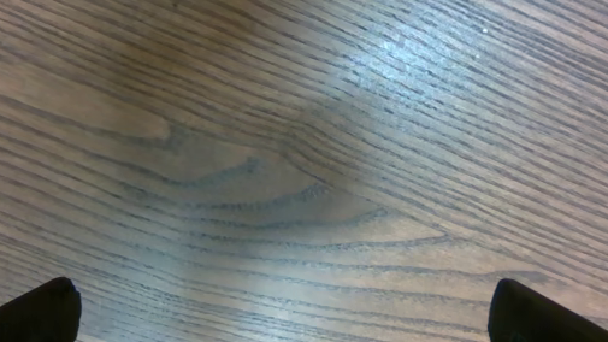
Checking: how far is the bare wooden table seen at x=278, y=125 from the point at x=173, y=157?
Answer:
approx. 0.048 meters
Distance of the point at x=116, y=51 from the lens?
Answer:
approx. 0.153 meters
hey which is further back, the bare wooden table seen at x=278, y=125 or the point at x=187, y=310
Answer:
the point at x=187, y=310
